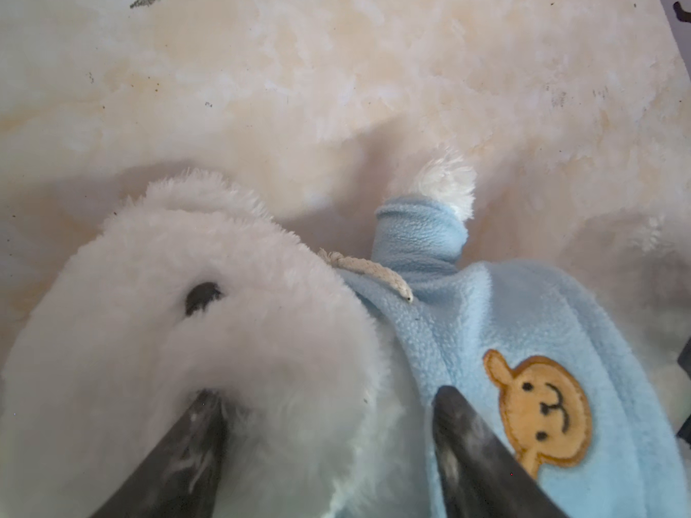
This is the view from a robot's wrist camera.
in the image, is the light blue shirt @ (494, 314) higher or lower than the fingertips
The light blue shirt @ (494, 314) is higher in the image.
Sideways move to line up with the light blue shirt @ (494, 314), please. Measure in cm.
To be in line with the light blue shirt @ (494, 314), the fingertips should slide 6.6 cm to the right.
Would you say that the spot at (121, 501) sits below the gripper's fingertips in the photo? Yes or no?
Yes.
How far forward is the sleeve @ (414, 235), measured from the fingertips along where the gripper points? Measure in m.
The remaining forward travel before the fingers are even with the sleeve @ (414, 235) is 0.085 m.
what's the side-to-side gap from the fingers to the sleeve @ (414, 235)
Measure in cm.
Relative to the jaws, the side-to-side position of the sleeve @ (414, 235) is 4.5 cm to the right.
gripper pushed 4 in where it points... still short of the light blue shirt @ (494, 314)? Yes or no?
no
